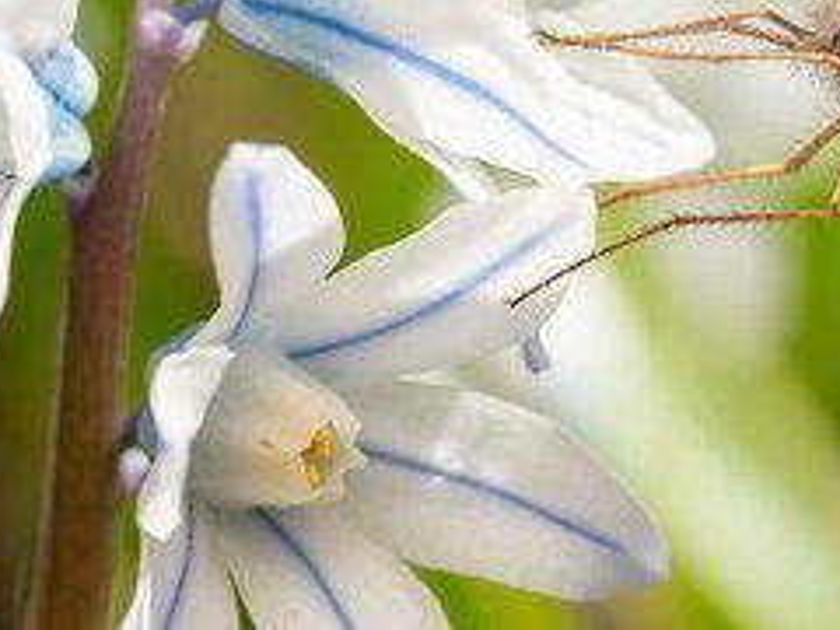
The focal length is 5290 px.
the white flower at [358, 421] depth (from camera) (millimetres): 134
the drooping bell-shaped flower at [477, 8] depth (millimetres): 135
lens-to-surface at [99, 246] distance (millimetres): 132
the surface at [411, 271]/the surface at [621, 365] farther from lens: surface at [621, 365]
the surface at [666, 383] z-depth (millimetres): 176
